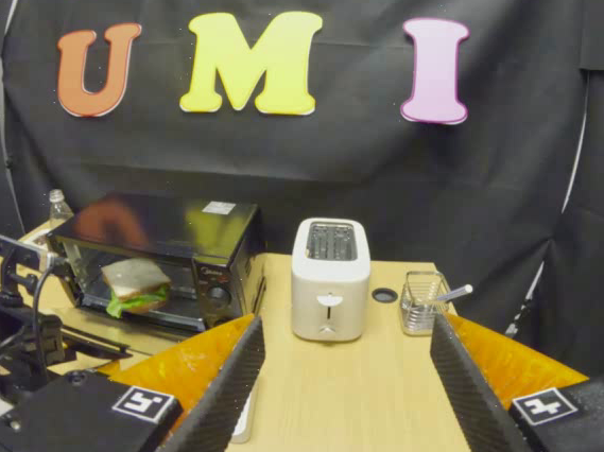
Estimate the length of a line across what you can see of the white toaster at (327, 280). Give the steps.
Real span: about 11.6 cm
Opposite edges: (292, 280), (368, 280)
Span in the image = 368 - 292 = 76 px
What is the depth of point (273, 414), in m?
0.364
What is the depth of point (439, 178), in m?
0.847
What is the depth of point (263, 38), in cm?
77.5
